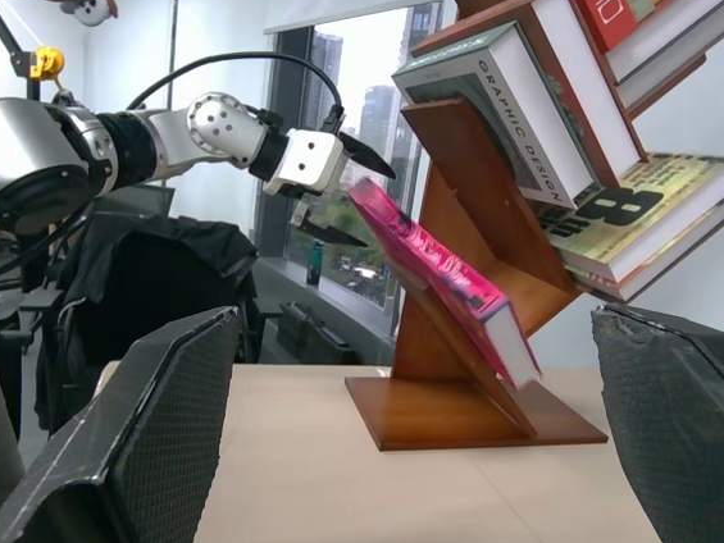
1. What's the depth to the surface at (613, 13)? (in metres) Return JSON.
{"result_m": 0.425}
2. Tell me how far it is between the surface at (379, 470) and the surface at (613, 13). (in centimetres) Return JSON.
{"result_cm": 47.6}
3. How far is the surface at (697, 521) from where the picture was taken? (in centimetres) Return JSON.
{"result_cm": 6.8}
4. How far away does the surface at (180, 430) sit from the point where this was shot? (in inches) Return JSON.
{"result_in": 2.9}
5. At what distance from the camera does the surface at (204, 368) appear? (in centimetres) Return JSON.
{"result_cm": 8.2}
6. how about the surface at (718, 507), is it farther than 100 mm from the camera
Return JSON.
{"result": false}
